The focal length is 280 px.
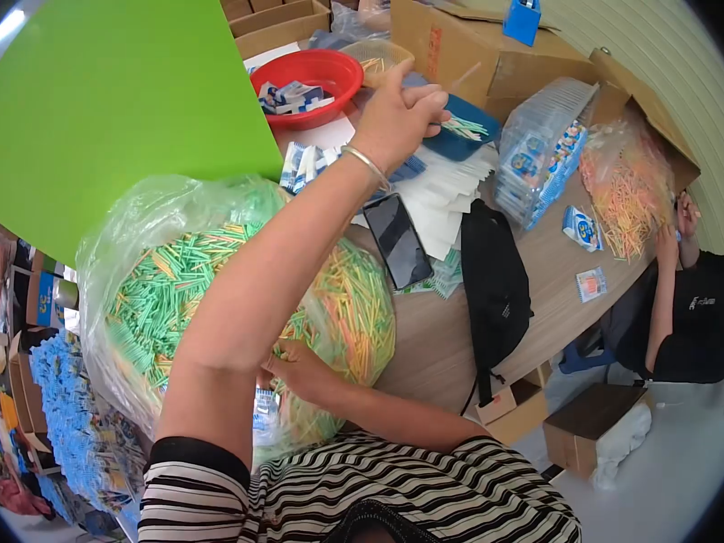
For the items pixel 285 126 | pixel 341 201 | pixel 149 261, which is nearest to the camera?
pixel 341 201

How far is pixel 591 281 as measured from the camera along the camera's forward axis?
483 mm

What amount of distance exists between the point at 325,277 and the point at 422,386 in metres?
0.25

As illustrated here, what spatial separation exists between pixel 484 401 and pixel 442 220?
0.35 metres

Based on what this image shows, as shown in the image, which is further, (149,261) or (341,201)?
(149,261)

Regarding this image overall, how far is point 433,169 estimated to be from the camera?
469 mm

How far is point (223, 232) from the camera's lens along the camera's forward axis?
446 mm

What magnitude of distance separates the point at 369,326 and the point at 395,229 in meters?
0.37

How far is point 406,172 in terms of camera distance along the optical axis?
0.46m

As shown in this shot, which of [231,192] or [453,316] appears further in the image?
[453,316]

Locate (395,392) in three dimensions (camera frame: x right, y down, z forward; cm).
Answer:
(5.9, 20.9, 45.0)

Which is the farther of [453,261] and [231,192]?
[453,261]

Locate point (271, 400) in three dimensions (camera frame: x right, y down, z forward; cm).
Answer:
(-13.9, 19.9, 38.0)

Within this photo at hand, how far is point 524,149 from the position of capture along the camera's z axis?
0.42m

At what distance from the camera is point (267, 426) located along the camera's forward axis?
0.37 metres

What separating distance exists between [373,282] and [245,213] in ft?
0.78

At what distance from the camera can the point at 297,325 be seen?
1.408 feet

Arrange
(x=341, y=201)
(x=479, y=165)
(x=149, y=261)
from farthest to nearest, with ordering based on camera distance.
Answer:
(x=479, y=165)
(x=149, y=261)
(x=341, y=201)

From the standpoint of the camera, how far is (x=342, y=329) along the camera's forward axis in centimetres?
41.0

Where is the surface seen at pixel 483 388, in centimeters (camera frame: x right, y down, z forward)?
(22.2, 21.1, 43.8)

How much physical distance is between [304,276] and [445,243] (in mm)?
320

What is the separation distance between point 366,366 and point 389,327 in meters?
0.08

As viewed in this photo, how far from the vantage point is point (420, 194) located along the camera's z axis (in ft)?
1.56
